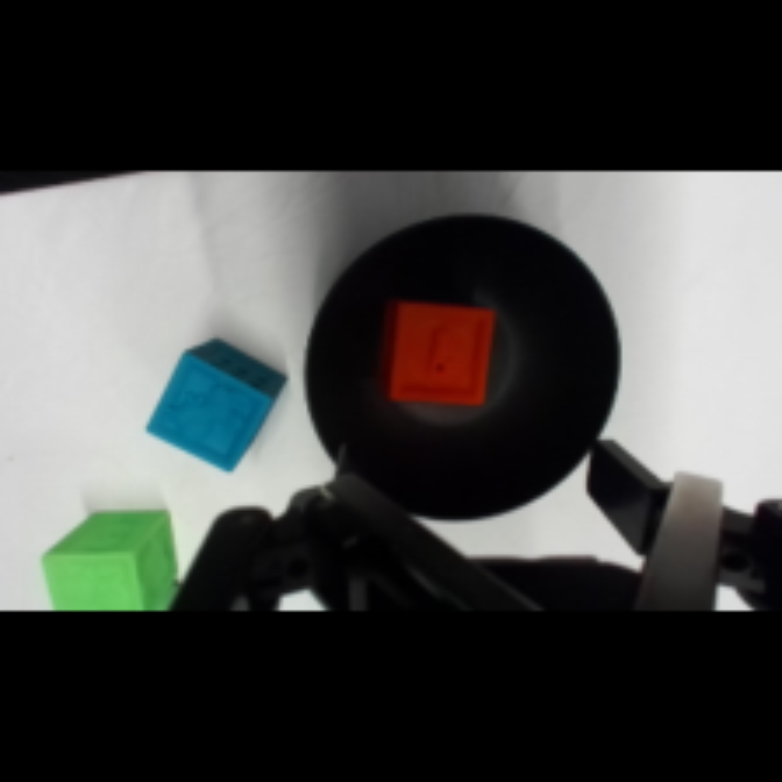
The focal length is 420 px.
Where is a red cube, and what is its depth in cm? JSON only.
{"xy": [438, 354], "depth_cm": 23.1}
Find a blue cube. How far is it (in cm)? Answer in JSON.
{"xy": [214, 406], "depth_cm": 24.5}
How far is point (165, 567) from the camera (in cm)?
30.4
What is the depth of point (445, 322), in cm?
22.7
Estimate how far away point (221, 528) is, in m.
0.097
